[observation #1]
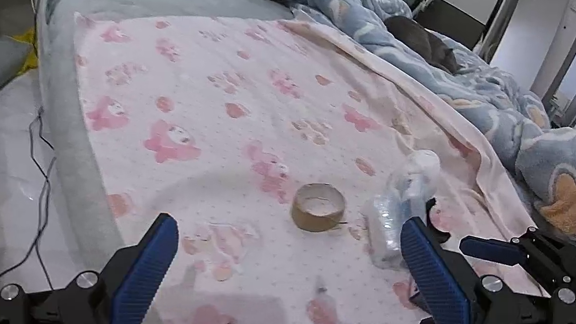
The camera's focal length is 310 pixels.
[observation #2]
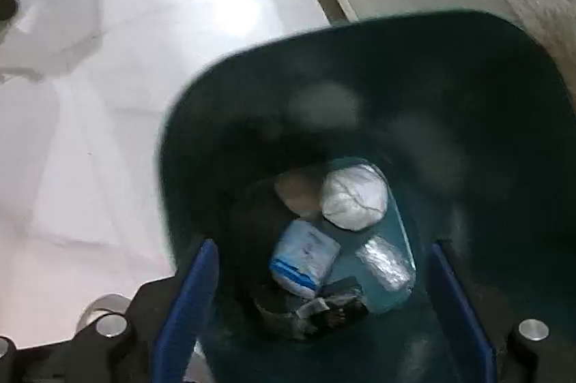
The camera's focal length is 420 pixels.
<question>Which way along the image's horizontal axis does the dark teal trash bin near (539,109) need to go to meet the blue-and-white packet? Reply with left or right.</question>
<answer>left</answer>
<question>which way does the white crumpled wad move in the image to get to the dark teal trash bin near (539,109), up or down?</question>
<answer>up</answer>
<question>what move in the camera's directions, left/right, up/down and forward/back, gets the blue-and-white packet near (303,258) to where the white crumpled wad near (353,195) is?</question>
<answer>2.0 inches to the right, then 2.3 inches up, then 1.0 inches forward</answer>
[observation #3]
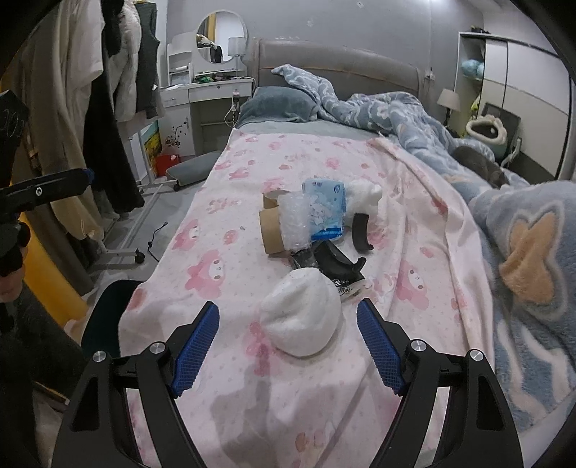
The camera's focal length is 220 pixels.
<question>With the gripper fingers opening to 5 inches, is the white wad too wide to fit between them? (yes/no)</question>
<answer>no</answer>
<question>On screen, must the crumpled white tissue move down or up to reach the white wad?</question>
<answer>down</answer>
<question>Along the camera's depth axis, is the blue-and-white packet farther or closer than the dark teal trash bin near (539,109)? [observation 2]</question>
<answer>farther</answer>
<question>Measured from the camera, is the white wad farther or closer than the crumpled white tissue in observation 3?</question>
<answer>closer</answer>
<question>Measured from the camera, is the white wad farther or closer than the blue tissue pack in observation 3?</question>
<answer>closer</answer>
